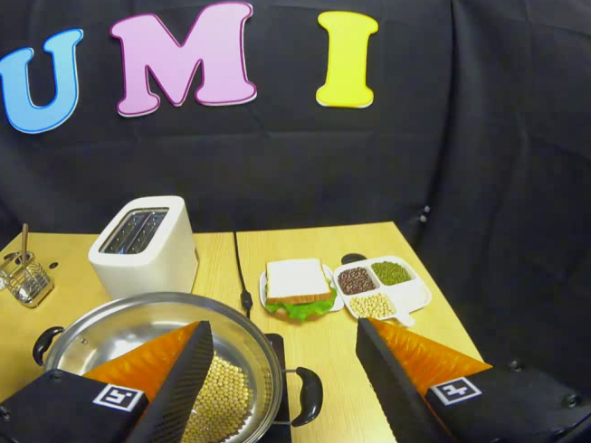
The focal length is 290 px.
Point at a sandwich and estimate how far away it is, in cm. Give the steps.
Location: (300, 294)
Opposite edges: (266, 289), (334, 289)
Apparent size = 334 − 266 = 68 px
True size ≈ 11.2 cm
Depth = focal length × true size ÷ apparent size = 290 × 11.2 ÷ 68 = 47.8 cm
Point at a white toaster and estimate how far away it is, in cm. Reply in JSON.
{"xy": [144, 253], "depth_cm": 39.0}
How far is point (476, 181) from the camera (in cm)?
73.0
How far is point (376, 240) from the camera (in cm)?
66.5
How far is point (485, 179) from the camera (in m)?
0.700
